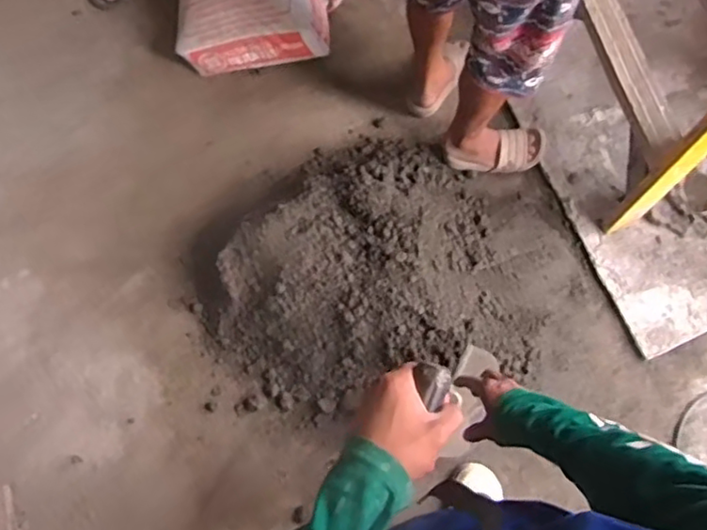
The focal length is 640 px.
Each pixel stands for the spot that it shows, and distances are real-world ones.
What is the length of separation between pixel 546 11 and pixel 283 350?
34.74 inches

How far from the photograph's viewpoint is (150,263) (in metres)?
1.581

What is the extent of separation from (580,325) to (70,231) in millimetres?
1219

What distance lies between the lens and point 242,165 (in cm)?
157.7

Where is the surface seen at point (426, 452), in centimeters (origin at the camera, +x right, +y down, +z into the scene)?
(5.7, 14.6, 49.5)

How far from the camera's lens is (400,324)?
1.390 meters

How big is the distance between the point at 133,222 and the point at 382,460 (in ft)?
4.175

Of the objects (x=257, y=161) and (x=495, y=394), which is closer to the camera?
(x=495, y=394)

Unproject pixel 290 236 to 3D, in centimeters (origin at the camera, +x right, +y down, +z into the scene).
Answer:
(-13.6, -6.3, 145.1)

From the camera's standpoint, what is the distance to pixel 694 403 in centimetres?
136.6

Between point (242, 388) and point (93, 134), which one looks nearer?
point (242, 388)

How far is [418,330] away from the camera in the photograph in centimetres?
138.9

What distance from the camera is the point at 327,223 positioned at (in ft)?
4.821

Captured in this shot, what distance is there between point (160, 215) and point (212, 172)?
0.161 m

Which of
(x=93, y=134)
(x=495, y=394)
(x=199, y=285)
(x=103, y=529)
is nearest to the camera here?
(x=495, y=394)

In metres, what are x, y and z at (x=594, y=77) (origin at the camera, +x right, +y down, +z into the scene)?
(0.624, -0.488, 1.600)

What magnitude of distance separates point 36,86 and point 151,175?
410mm

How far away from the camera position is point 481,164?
5.107ft

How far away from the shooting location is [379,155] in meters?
1.588

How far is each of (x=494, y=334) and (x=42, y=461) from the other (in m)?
0.995

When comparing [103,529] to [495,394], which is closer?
[495,394]

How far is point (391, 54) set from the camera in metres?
1.705

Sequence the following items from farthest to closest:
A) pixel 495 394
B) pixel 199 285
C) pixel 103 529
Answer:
pixel 199 285, pixel 103 529, pixel 495 394
